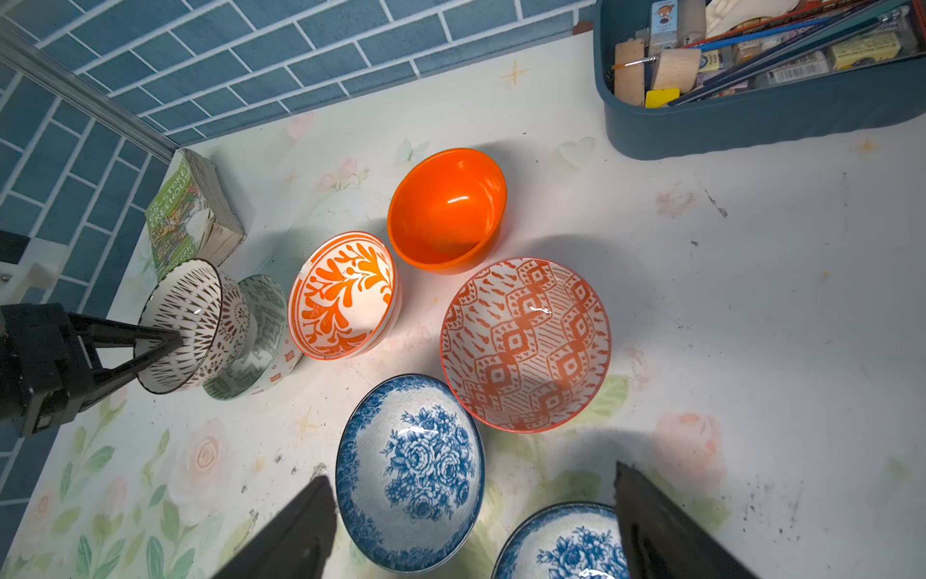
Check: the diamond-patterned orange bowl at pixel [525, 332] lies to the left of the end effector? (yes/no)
No
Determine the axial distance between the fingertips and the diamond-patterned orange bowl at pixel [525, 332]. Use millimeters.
173 millimeters
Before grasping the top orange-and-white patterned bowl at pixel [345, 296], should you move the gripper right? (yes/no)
No
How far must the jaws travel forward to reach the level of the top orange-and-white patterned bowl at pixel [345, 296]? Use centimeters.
23.6 centimeters
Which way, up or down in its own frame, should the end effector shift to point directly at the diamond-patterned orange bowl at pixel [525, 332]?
Down
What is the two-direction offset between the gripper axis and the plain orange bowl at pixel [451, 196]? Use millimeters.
18 millimeters left, then 29 millimeters up
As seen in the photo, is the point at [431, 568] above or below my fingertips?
Below
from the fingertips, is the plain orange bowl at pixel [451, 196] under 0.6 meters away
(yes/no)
Yes
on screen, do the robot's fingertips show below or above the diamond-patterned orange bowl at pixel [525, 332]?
Below
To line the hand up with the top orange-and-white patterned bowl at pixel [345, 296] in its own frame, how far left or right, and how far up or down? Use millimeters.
127 millimeters left, then 59 millimeters down
